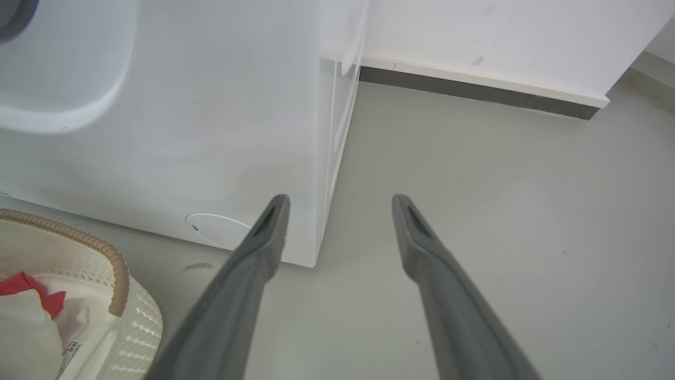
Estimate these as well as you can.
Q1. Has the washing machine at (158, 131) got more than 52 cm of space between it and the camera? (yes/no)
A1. no

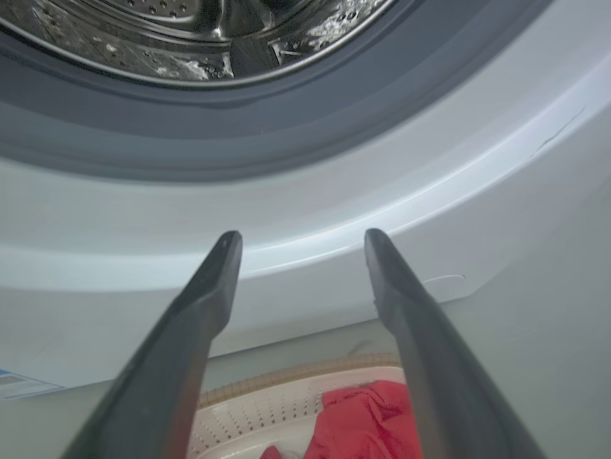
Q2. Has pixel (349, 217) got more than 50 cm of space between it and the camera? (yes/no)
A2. no

